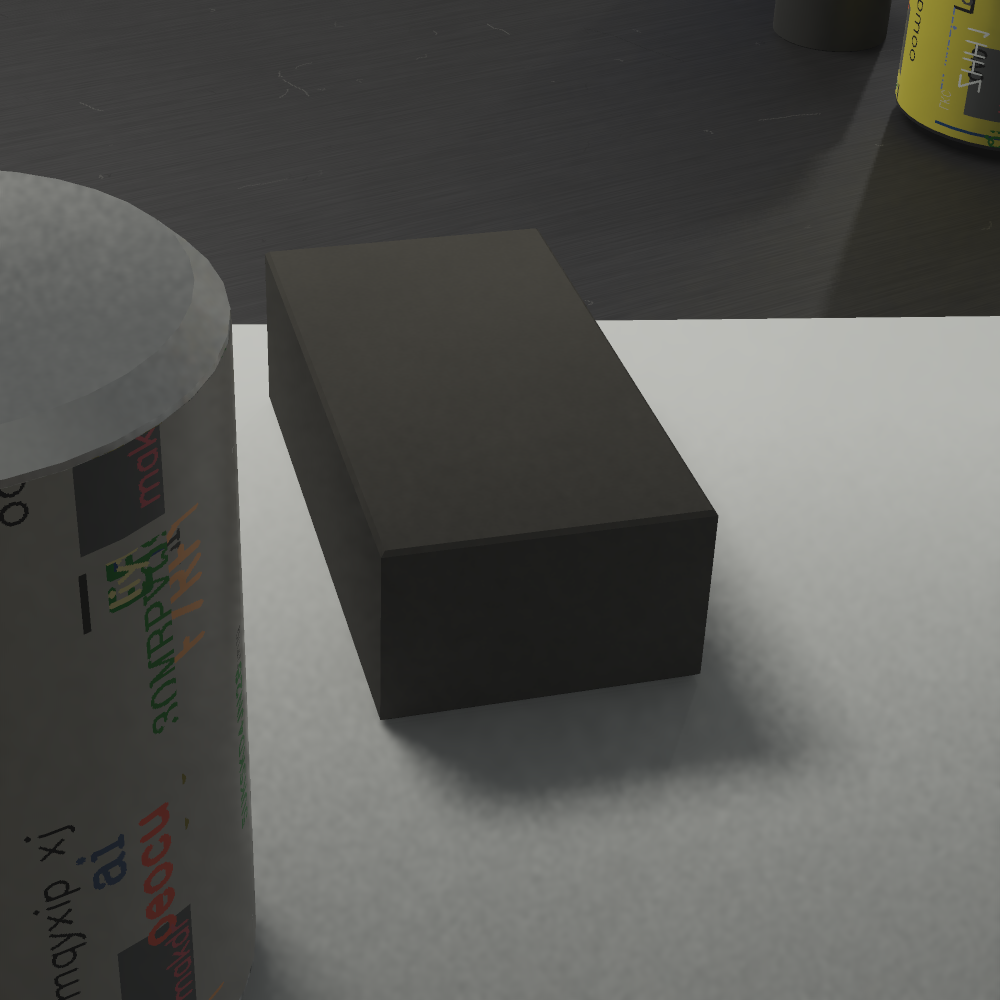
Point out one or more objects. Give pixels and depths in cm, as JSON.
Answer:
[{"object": "box", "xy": [483, 474], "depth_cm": 34.6}]

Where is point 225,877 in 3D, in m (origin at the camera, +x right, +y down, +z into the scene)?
(-0.036, 0.050, 0.271)

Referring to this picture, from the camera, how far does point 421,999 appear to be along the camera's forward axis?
0.295m

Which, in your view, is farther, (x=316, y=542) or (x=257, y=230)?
(x=257, y=230)

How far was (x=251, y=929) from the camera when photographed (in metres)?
0.290

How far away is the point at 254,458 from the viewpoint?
412mm

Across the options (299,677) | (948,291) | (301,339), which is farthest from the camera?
(948,291)

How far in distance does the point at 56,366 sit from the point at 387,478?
125mm

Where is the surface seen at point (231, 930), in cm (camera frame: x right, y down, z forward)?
(-3.6, 5.8, 27.8)

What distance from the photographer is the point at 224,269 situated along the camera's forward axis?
0.508 metres

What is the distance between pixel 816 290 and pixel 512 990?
25.7 centimetres

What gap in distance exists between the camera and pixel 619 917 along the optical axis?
1.018ft

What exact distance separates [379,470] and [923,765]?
4.05 inches

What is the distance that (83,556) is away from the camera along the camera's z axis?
0.222 metres

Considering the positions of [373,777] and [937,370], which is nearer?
[373,777]

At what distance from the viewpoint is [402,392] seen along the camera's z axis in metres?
0.368

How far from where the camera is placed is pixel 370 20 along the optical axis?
0.651 m

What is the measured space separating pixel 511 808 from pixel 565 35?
1.222 ft
